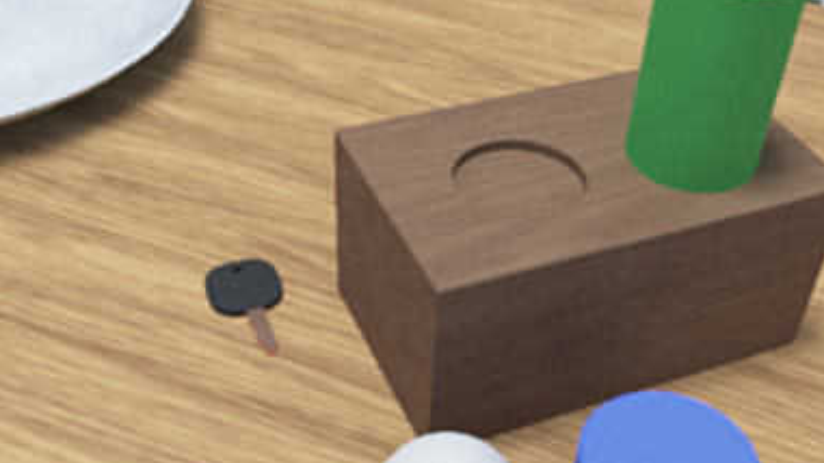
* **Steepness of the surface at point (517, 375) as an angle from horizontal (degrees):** 90°
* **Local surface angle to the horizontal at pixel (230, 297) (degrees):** 1°
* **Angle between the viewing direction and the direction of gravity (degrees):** 51°
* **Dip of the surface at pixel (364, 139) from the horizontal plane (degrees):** 0°
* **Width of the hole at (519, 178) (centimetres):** 4 cm
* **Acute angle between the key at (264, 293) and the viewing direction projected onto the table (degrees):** 22°
